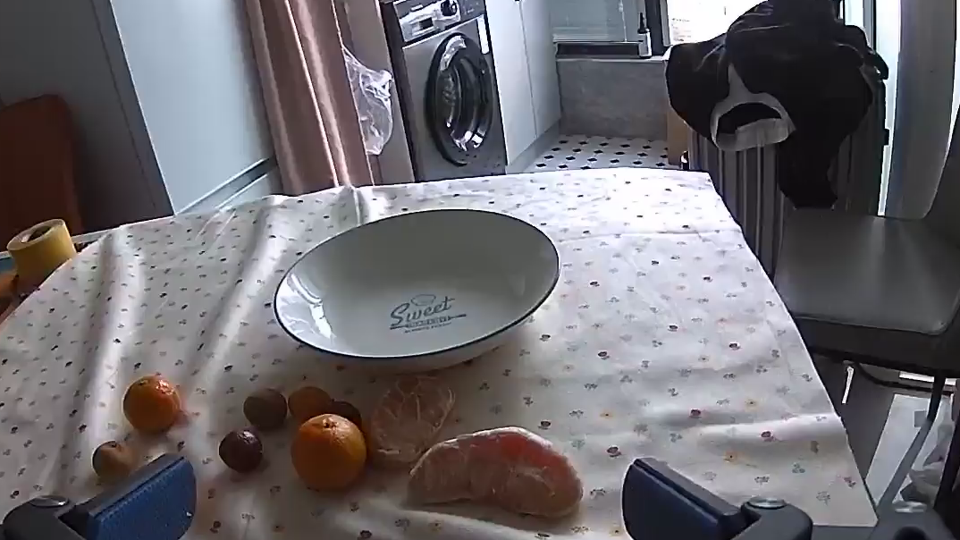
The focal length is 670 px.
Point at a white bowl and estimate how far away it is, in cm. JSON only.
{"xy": [419, 290], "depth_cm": 49.6}
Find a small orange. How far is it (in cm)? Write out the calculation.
Pixel: (330, 447)
Edge pixels: (328, 413), (328, 491)
Apparent size = 491 - 413 = 78 px
True size ≈ 4.1 cm
Distance from the camera = focal length · true size / apparent size = 670 · 4.1 / 78 = 35.2 cm
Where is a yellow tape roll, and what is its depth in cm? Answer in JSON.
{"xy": [41, 246], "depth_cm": 66.3}
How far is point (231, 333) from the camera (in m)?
0.496
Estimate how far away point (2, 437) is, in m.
0.426
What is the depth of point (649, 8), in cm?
246.8
